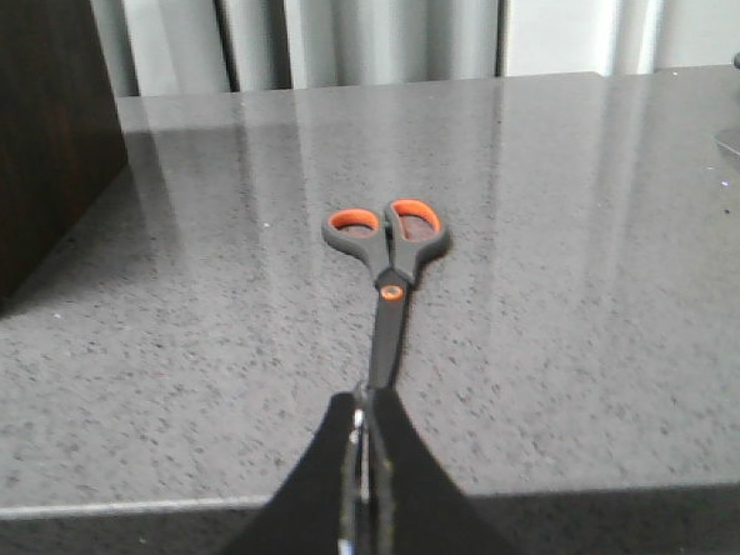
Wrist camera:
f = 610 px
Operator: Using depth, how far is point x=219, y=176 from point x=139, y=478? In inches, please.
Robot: 12.3 in
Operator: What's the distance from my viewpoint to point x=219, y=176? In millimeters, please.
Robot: 495 mm
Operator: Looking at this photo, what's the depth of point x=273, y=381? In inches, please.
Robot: 10.7 in
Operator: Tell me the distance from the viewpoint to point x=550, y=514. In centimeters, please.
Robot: 22.1 cm
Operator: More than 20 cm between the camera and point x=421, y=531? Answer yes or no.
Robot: no
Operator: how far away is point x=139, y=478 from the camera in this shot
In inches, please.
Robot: 9.0 in
